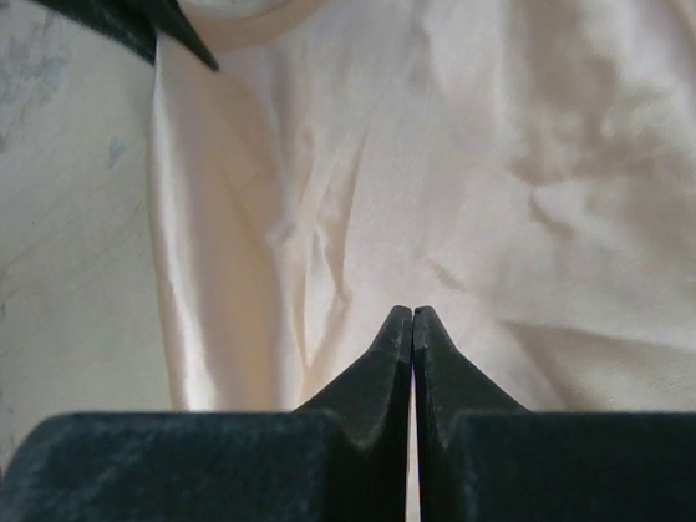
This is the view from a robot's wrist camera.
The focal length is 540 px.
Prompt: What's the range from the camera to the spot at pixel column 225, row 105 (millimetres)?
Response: around 250 millimetres

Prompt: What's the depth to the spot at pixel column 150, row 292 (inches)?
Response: around 11.7 inches

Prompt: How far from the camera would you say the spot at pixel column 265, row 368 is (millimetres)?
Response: around 231 millimetres

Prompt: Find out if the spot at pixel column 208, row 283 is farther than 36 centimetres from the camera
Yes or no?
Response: no

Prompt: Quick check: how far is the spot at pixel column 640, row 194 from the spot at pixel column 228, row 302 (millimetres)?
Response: around 160 millimetres

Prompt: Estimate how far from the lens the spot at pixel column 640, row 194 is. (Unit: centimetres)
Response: around 15.9 centimetres

